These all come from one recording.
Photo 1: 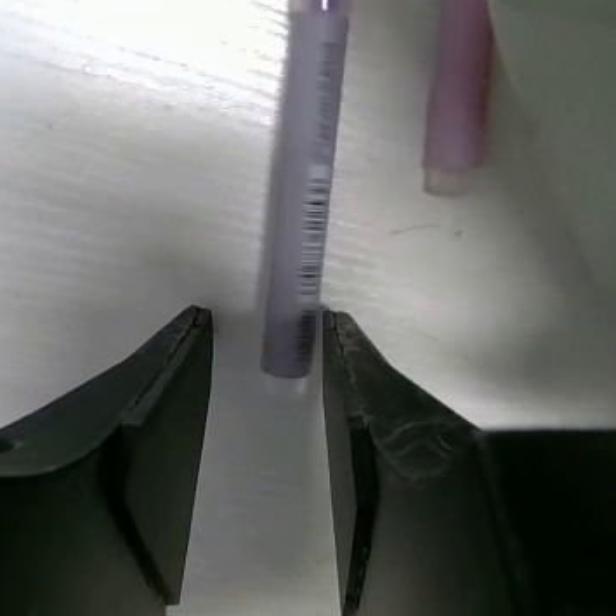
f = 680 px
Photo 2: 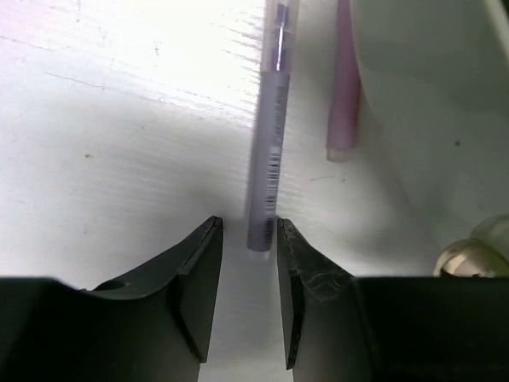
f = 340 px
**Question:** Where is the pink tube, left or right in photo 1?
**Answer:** right

